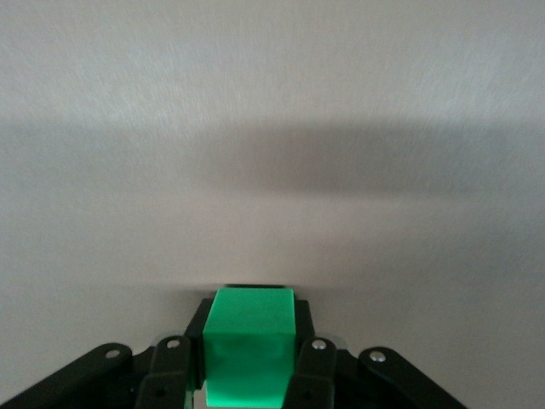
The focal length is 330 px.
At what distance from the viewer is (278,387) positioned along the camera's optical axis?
0.425ft

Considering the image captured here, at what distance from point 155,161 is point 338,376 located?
10.7 cm

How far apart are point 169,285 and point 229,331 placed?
41 millimetres

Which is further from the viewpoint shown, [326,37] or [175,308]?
[175,308]

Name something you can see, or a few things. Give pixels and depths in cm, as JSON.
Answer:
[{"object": "green cube", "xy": [250, 346], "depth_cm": 12.6}]

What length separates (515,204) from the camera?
5.44 inches

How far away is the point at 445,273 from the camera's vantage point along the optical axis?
0.15 metres

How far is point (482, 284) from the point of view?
0.15 meters

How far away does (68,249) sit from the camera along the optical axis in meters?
0.15

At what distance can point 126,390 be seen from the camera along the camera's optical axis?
0.10 meters

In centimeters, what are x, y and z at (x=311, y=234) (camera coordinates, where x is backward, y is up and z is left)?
(-14.4, -1.2, -1.6)

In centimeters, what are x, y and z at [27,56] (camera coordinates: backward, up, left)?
(-13.1, 6.0, 9.9)

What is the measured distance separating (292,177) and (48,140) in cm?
10.3

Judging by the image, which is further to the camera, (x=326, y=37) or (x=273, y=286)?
(x=273, y=286)

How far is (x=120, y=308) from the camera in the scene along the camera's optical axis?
154mm

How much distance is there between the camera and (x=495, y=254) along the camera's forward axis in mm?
144

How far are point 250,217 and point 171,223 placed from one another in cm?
3.5

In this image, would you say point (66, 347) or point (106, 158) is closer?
point (106, 158)
